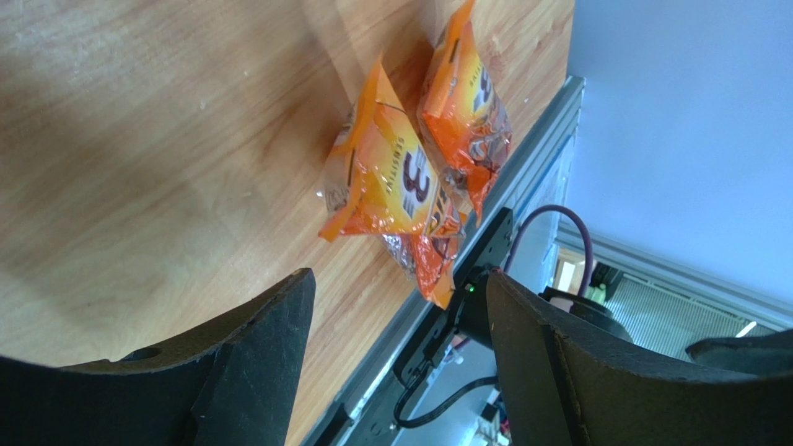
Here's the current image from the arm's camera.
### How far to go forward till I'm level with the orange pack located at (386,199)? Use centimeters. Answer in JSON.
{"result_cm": 2.7}

